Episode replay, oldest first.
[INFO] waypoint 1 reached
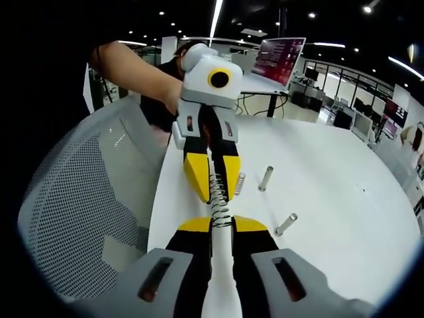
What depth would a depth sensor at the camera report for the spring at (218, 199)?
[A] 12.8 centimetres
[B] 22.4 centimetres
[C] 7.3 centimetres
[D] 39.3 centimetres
A
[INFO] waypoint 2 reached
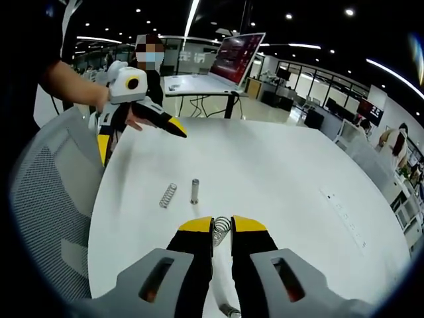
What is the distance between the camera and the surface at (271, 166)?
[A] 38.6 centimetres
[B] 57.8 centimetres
A
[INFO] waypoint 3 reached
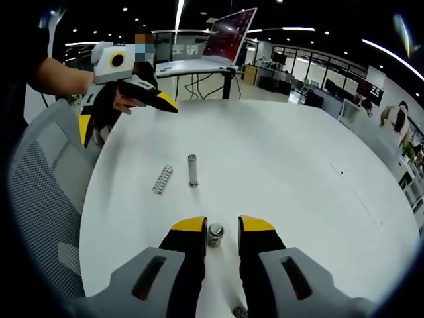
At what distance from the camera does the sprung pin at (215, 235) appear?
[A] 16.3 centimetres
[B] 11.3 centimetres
B
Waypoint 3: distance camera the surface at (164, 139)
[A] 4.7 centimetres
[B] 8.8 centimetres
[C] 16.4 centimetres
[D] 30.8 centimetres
D
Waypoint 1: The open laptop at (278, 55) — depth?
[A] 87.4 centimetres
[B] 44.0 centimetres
B
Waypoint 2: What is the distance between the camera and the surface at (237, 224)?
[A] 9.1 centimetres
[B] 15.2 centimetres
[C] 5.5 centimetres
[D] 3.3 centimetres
A
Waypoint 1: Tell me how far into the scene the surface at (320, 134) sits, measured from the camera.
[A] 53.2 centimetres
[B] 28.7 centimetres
A
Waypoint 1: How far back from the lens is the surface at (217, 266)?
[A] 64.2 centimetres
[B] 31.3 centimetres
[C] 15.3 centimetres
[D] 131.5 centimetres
C
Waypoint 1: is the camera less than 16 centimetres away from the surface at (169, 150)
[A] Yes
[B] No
B
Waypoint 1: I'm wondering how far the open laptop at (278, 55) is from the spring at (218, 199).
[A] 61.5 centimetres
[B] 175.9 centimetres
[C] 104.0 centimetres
A
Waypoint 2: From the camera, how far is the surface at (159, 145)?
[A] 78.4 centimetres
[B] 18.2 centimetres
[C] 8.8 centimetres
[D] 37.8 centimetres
D
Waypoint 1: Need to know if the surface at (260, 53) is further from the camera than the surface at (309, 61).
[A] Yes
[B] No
B
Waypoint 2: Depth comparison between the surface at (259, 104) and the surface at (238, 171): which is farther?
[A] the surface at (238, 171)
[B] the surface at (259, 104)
B
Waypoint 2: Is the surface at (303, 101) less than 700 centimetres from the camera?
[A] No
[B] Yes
B
